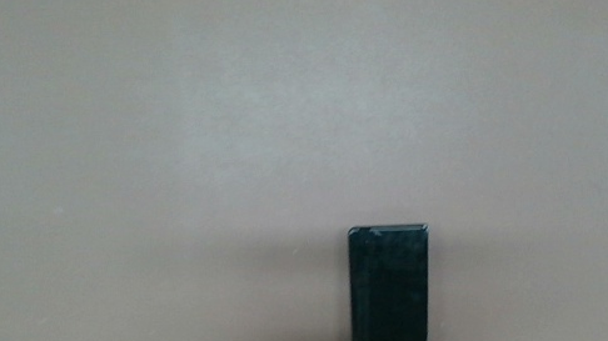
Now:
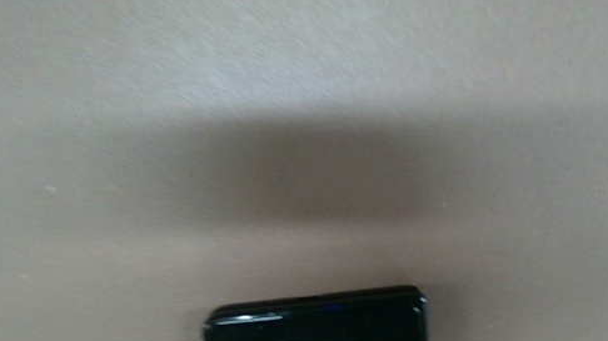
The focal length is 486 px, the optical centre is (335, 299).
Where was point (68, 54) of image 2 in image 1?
[319, 136]
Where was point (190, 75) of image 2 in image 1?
[356, 145]
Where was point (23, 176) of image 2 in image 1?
[295, 173]
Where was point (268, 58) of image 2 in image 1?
[381, 141]
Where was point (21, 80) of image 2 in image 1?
[302, 143]
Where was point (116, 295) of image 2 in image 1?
[317, 217]
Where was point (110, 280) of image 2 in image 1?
[316, 212]
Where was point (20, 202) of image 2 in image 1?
[291, 182]
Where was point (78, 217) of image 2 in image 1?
[310, 188]
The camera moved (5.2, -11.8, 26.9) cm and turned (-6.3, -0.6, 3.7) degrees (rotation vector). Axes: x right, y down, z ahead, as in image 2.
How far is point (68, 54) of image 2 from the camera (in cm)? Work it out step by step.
In image 1: (319, 136)
Lens distortion: small
With the camera's turn undone = (319, 136) rotated by (6.3, 0.6, -3.7) degrees = (311, 75)
Parallax in x = 311 - 68 = 243 px
Pixels from centre = 311 - 335 = -24 px
Depth = (focal length * move right - pixels from centre * move ahead) / parallax = (486 * 5.2 - (-24) * 26.9) / 243 = (2527.2 - (-645.6)) / 243 = 3172.8 / 243 = 13.1 cm
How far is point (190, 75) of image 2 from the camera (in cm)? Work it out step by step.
In image 1: (356, 145)
Lens distortion: small
With the camera's turn undone = (356, 145) rotated by (6.3, 0.6, -3.7) degrees = (350, 83)
Parallax in x = 350 - 190 = 160 px
Pixels from centre = 350 - 335 = 15 px
Depth = (focal length * move right - pixels from centre * move ahead) / parallax = (486 * 5.2 - 15 * 26.9) / 160 = (2527.2 - 403.5) / 160 = 2123.7 / 160 = 13.3 cm
